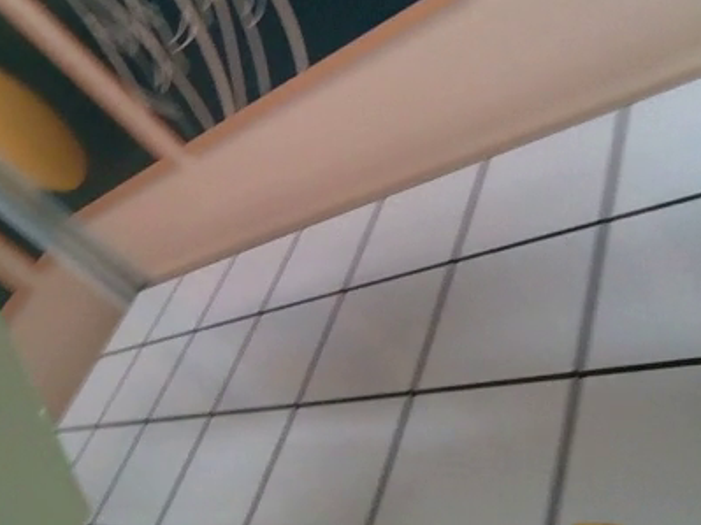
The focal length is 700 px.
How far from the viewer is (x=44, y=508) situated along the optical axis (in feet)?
0.65

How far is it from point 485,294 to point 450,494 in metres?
0.13

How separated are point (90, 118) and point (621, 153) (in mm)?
503

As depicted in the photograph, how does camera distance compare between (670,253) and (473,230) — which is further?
(473,230)

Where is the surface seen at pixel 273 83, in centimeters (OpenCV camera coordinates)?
(-6.4, -14.6, 57.4)

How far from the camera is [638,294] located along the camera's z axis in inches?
13.38

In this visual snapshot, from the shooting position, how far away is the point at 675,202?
0.36 meters

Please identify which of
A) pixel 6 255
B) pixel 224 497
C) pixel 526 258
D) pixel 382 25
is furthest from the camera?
pixel 6 255

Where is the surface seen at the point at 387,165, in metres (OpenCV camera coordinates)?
(0.030, -0.081, 0.597)

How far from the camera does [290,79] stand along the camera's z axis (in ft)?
1.85

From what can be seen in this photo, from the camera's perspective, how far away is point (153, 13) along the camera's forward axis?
0.56 metres

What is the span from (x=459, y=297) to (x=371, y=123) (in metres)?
0.20

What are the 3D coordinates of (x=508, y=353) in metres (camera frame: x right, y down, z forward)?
(0.083, 0.048, 0.369)

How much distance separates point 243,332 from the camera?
23.00 inches

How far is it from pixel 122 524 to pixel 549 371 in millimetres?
348

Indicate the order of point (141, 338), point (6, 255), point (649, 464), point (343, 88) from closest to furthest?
point (649, 464), point (343, 88), point (141, 338), point (6, 255)

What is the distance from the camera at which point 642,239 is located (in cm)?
36.2

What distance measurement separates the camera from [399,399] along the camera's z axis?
399mm

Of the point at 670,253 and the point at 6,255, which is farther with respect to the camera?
the point at 6,255

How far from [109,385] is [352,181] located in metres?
0.33

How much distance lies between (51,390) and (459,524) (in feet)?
2.10

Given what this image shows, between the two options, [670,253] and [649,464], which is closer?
[649,464]

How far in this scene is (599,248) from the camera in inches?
14.86
